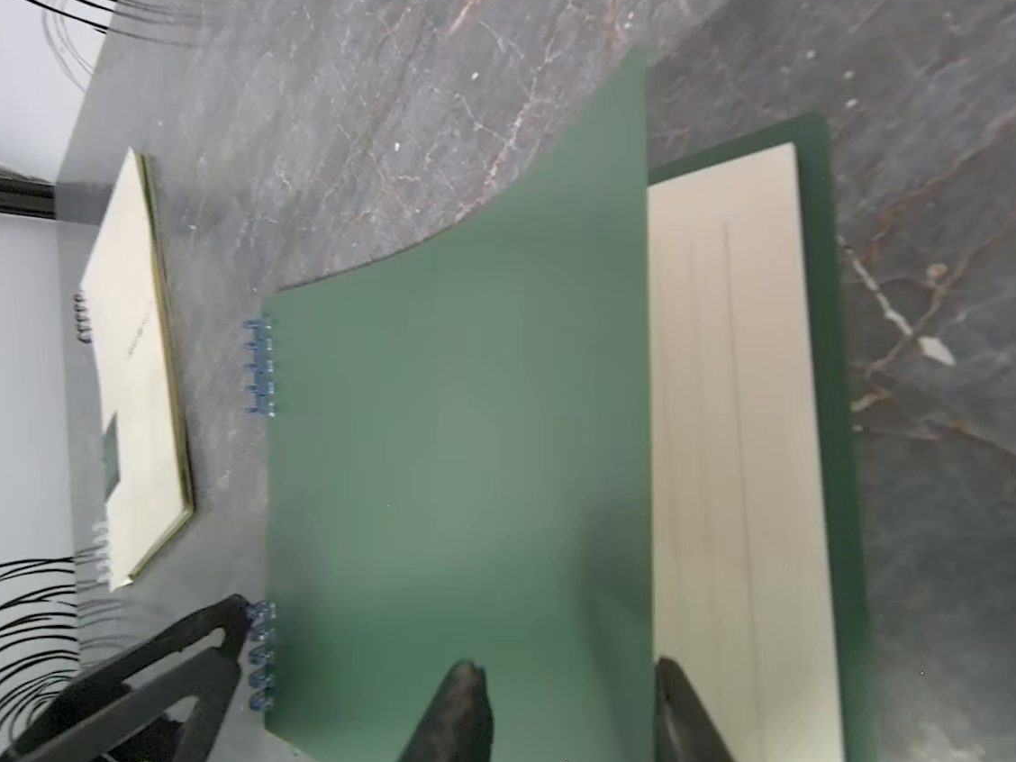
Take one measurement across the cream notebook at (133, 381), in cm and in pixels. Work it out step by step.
Actual size ≈ 27.0 cm
Opposite edges: (114, 189), (152, 555)
Size in pixels = sqrt((152 - 114)^2 + (555 - 189)^2) = 368 px
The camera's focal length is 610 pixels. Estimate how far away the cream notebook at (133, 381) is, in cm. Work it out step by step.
Distance = focal length * actual size / size in pixels = 610 * 27.0 / 368 = 44.8 cm
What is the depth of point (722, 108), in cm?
13.9
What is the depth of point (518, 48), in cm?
18.5
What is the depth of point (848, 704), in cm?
11.9
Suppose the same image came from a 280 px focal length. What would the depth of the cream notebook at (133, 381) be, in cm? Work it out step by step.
Distance = focal length * actual size / size in pixels = 280 * 27.0 / 368 = 20.5 cm
